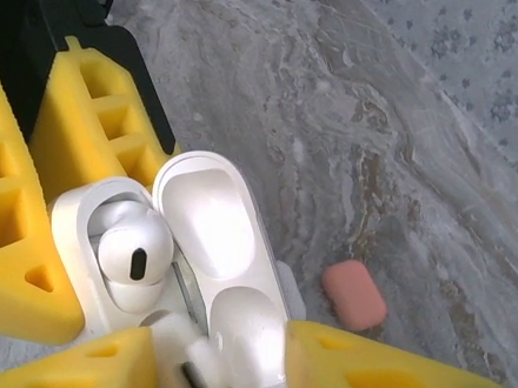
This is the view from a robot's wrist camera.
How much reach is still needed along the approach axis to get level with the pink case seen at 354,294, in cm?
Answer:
24.0 cm
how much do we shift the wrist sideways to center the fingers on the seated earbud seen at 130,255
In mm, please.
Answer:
Left by 17 mm
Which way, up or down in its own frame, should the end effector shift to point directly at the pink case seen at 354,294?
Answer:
Down
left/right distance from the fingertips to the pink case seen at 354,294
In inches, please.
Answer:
Right by 4.7 in
